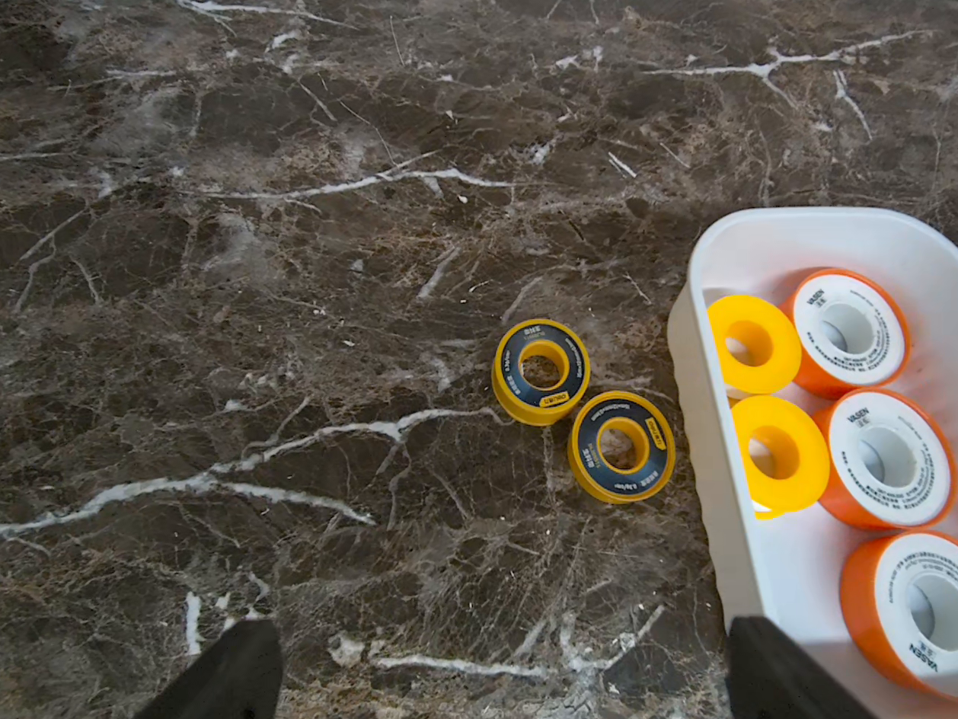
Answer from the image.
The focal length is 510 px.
[request] Is it true that the orange sealing tape spool located at [924, 602] is anywhere but the left half of the image?
[reply] yes
[request] If you index the photo as a matrix with rows counted from the top, does the plain yellow plastic tape spool located at [745, 320] sit in an earlier row than the orange sealing tape spool located at [924, 602]?
[reply] yes
[request] Suppose the orange sealing tape spool located at [924, 602] and the plain yellow plastic tape spool located at [745, 320] swapped spots. In the image, which side of the orange sealing tape spool located at [924, 602] would the plain yellow plastic tape spool located at [745, 320] then be on: left or right?
[reply] right
